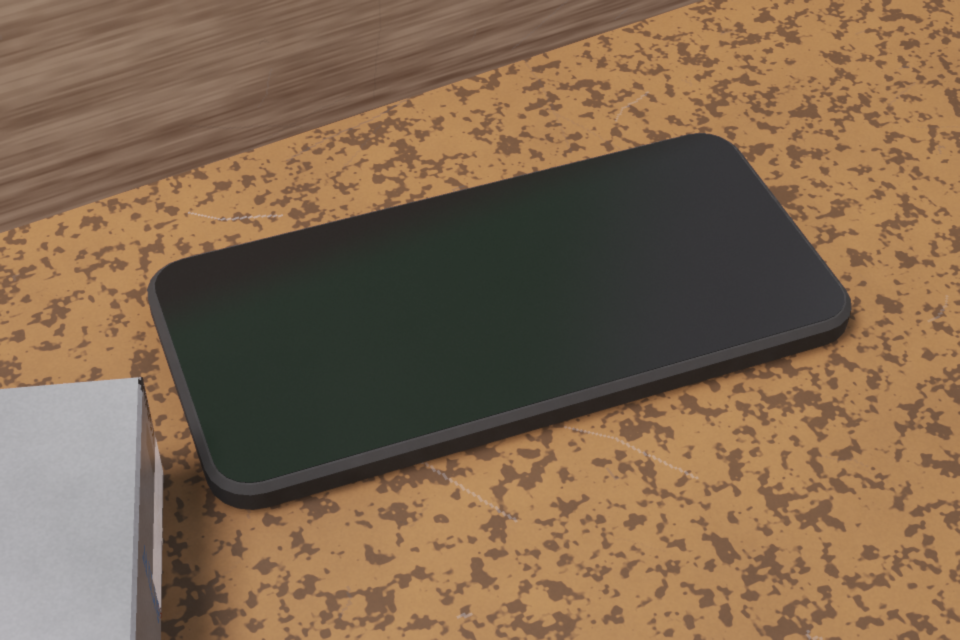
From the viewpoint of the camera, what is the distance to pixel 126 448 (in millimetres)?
300

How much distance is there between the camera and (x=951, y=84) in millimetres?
434

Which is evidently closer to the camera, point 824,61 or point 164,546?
point 164,546

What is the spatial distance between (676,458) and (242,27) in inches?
10.18

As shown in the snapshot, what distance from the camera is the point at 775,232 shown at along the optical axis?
0.38 meters

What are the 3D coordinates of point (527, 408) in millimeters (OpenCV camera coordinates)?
(10, 19, 341)

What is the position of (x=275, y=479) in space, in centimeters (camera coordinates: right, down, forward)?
(-4.3, 3.3, 32.6)

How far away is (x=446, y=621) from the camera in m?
0.31

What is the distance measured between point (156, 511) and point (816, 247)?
0.571 ft

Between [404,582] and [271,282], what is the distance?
0.09 m

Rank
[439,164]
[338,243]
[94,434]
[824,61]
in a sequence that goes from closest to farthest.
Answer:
1. [94,434]
2. [338,243]
3. [439,164]
4. [824,61]

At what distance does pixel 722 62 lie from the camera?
0.44 meters

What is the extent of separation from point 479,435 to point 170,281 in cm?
8.4

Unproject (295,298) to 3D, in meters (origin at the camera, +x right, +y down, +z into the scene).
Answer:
(-0.043, -0.005, 0.362)

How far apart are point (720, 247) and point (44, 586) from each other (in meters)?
0.18

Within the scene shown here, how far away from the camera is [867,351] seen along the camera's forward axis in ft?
1.20

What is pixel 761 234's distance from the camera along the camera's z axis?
37.9 centimetres

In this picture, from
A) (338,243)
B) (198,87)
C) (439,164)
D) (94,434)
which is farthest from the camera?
(198,87)

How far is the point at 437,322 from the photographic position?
358mm

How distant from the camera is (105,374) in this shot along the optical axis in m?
0.36

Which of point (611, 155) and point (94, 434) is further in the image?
point (611, 155)

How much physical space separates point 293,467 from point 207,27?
238 mm

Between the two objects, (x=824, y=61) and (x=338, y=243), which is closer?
(x=338, y=243)
